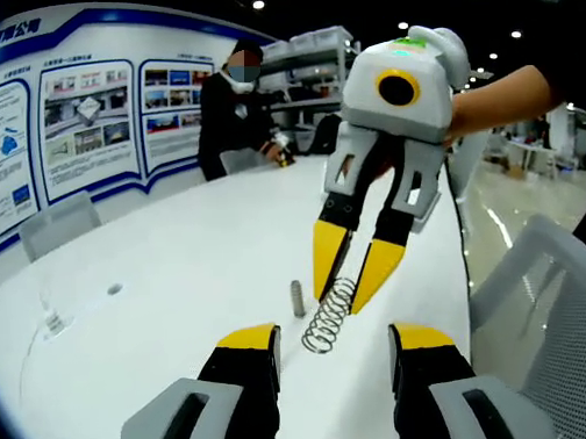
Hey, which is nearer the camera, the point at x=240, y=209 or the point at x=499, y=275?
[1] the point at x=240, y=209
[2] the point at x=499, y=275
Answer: [2] the point at x=499, y=275
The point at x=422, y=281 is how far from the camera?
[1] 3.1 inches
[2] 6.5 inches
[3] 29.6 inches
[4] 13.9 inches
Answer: [4] 13.9 inches
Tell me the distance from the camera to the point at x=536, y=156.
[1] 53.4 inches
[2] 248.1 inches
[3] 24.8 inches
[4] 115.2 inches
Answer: [4] 115.2 inches
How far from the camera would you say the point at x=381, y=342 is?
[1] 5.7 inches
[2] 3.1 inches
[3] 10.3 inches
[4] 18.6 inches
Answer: [3] 10.3 inches
